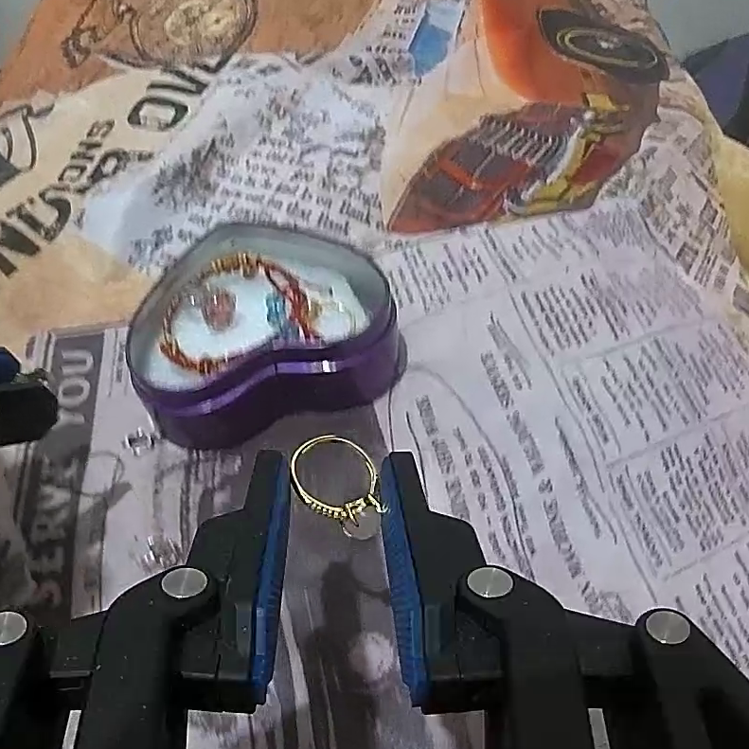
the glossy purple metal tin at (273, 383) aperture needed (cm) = 9.8
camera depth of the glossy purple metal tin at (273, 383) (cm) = 20.0
